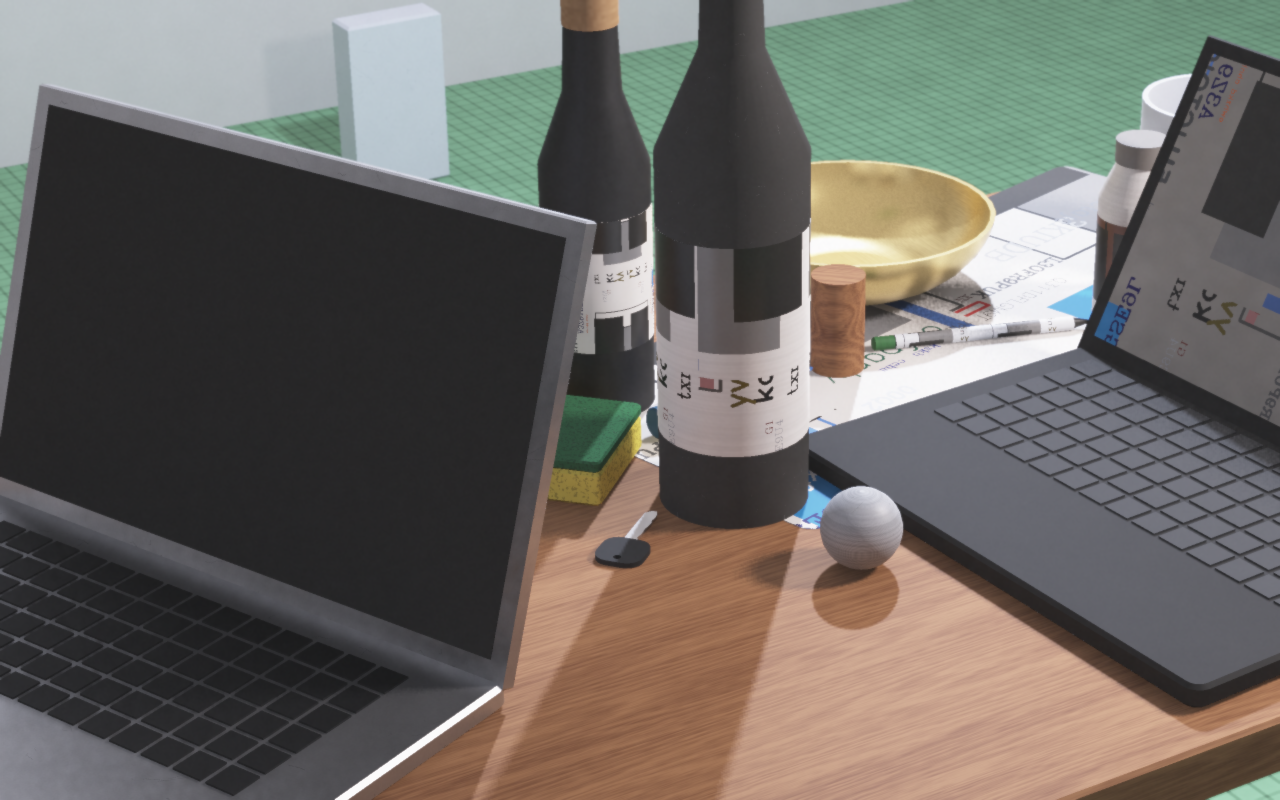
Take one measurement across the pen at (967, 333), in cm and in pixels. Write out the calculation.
Real size ≈ 12.9 cm
Edges: (871, 344), (1087, 321)
Apparent size = √((1087 − 871)² + (344 − 321)²) = 217 px
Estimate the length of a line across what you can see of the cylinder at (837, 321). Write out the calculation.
Real size ≈ 6.3 cm
Edges: (837, 377), (838, 264)
Apparent size = √((838 − 837)² + (377 − 264)²) = 113 px
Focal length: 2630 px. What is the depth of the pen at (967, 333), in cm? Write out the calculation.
Distance = focal length × real size ÷ apparent size = 2630 × 12.9 ÷ 217 = 156.3 cm
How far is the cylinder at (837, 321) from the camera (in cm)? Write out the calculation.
Distance = focal length × real size ÷ apparent size = 2630 × 6.3 ÷ 113 = 146.6 cm
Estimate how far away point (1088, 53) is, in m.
4.242
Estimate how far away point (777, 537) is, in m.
1.301
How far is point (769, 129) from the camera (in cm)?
123.2
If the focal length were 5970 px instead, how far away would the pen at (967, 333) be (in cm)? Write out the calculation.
Distance = focal length × real size ÷ apparent size = 5970 × 12.9 ÷ 217 = 354.9 cm
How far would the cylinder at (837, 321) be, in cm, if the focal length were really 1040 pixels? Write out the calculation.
Distance = focal length × real size ÷ apparent size = 1040 × 6.3 ÷ 113 = 58.0 cm
